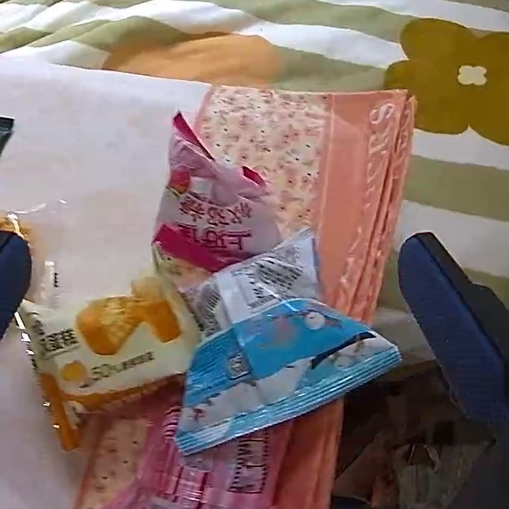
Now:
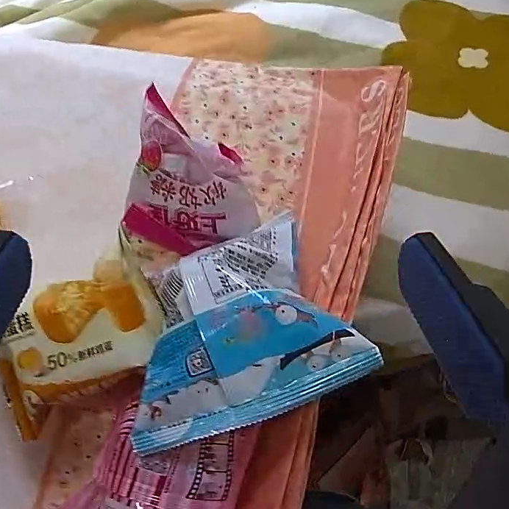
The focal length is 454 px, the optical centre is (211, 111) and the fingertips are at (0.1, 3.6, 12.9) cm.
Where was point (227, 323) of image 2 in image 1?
[262, 330]
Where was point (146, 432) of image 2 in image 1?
[189, 433]
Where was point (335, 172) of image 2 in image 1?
[348, 191]
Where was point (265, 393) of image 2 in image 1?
[298, 392]
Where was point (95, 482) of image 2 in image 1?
[139, 483]
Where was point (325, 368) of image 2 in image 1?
[351, 367]
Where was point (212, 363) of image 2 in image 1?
[250, 366]
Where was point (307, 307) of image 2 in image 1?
[333, 313]
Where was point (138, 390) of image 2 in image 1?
[177, 396]
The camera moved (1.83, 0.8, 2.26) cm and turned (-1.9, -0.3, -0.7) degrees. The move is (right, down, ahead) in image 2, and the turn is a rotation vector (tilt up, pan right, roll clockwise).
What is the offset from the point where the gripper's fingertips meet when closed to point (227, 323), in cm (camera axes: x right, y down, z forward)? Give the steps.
Match in image 1: (262, 330)
Lens distortion: too large to triangulate
Depth ≈ 18.6 cm
Right of the camera ≈ 0.7 cm
Down from the camera ≈ 9.4 cm
Offset = (right, down, depth) − fingertips = (0.7, 9.4, 18.6) − (0.1, 3.6, 12.9) = (0.6, 5.8, 5.7) cm
Between the fingers? no
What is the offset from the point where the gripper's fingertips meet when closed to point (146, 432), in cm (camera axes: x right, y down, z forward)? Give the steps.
Match in image 1: (189, 433)
Lens distortion: too large to triangulate
Depth ≈ 16.9 cm
Right of the camera ≈ -3.0 cm
Down from the camera ≈ 14.8 cm
Offset = (right, down, depth) − fingertips = (-3.0, 14.8, 16.9) − (0.1, 3.6, 12.9) = (-3.1, 11.2, 4.0) cm
Between the fingers? no
